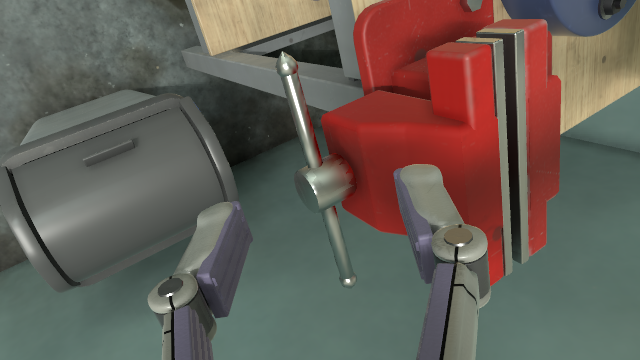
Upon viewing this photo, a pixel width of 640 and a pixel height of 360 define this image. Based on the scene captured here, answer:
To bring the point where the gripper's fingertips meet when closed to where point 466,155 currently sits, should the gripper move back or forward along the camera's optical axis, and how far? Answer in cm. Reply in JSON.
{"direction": "forward", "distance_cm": 8.8}

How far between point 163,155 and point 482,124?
22.78 inches

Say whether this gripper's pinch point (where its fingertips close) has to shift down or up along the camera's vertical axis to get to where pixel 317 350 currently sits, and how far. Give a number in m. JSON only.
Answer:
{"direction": "down", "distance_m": 0.225}

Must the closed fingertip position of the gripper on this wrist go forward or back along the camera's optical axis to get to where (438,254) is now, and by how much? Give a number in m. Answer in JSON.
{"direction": "back", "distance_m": 0.032}

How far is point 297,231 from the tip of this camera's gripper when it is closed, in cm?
77.5

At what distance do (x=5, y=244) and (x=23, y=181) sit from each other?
518 mm

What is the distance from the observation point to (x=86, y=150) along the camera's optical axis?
0.681m

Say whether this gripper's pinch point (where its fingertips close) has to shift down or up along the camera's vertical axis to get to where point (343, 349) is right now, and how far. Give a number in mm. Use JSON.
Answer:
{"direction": "down", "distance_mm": 220}

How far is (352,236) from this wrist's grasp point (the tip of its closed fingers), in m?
0.718

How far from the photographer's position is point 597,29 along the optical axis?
0.379m

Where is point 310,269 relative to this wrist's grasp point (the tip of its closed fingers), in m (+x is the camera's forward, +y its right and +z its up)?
(0.653, -0.017, -0.144)

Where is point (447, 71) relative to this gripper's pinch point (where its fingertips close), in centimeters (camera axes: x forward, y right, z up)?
(8.3, 6.1, 6.6)

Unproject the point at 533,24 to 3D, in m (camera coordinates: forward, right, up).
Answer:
(0.217, 0.105, 0.076)

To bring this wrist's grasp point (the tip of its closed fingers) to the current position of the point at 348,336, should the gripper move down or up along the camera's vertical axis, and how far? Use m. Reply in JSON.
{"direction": "down", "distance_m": 0.209}

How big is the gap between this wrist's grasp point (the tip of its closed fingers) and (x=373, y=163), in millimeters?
130

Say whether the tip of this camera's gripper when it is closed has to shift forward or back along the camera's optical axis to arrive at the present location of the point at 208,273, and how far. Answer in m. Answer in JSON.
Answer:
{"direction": "back", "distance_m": 0.019}

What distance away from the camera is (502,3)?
1.227ft

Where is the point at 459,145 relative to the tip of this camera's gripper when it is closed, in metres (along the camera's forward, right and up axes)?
(0.085, 0.068, 0.031)

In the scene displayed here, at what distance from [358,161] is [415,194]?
145mm

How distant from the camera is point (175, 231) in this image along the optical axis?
755 mm
